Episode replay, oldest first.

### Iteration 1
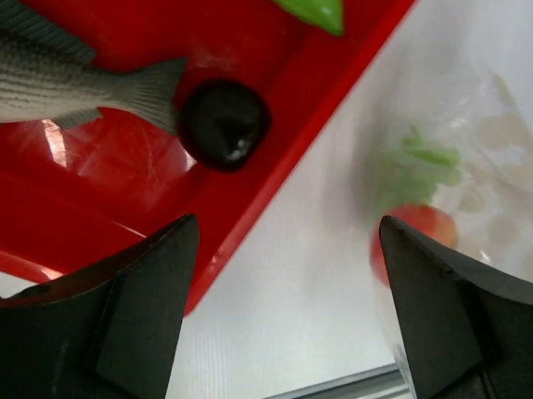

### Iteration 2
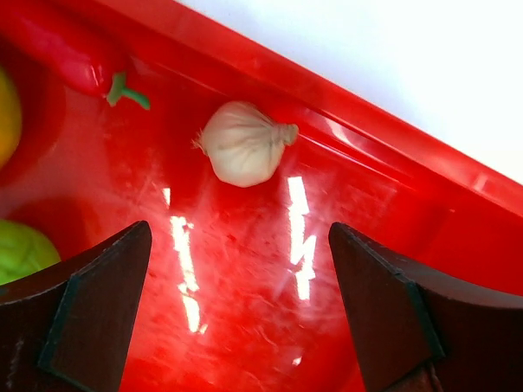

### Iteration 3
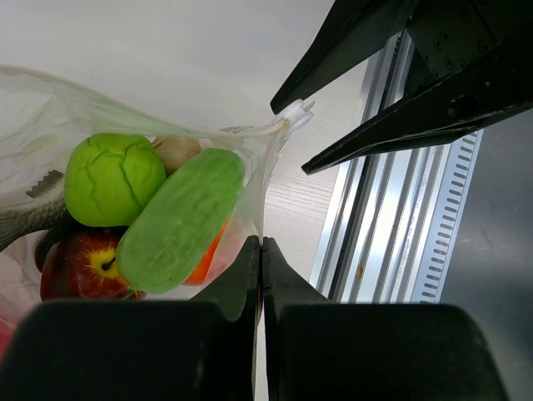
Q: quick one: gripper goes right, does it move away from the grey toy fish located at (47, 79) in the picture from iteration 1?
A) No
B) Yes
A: B) Yes
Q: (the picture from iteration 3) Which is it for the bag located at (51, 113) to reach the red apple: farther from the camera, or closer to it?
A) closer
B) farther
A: A) closer
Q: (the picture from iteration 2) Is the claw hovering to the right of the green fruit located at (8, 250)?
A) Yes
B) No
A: A) Yes
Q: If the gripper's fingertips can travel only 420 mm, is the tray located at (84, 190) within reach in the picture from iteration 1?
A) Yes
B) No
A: A) Yes
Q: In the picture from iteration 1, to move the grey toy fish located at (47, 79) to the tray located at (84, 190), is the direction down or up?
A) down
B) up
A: A) down
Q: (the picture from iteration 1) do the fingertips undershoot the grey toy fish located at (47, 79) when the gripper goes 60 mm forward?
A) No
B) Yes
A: B) Yes
